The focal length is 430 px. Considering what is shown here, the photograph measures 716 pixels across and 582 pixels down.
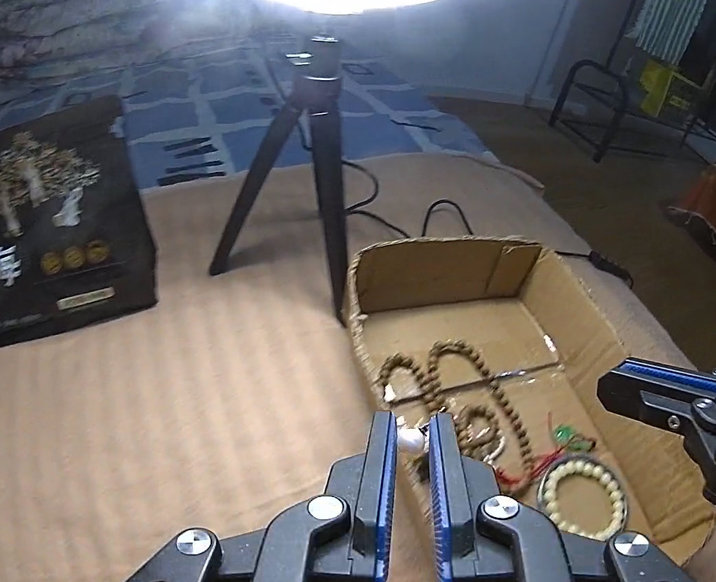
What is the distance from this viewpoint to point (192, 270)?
0.338 metres

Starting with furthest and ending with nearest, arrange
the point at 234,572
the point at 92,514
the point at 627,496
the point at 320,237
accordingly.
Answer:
the point at 320,237, the point at 627,496, the point at 92,514, the point at 234,572

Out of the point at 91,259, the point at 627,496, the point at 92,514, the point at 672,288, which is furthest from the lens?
the point at 672,288

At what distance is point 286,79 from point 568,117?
5.679ft

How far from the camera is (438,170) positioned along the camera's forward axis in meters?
0.507

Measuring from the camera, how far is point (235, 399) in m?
0.262

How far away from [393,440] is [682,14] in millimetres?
2206

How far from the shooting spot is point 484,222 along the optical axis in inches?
17.30

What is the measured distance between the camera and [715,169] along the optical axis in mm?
1096

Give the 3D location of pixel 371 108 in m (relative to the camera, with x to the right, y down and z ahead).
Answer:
(0.016, -0.304, 0.665)

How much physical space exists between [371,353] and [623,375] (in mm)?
178

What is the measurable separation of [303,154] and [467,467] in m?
0.484

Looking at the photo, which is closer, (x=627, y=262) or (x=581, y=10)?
(x=627, y=262)

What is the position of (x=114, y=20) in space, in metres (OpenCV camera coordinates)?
(-0.533, -0.574, 0.657)

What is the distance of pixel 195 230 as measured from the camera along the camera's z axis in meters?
0.371

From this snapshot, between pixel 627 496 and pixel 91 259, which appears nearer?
pixel 627 496

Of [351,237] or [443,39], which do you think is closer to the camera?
[351,237]

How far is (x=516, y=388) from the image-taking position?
287 mm

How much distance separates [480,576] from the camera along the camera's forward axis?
6.0 centimetres

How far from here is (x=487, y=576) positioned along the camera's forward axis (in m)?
0.060

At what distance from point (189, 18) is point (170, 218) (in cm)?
67.3

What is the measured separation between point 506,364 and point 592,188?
53.24 inches

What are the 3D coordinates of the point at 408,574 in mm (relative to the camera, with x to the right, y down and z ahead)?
(23, 154, 194)
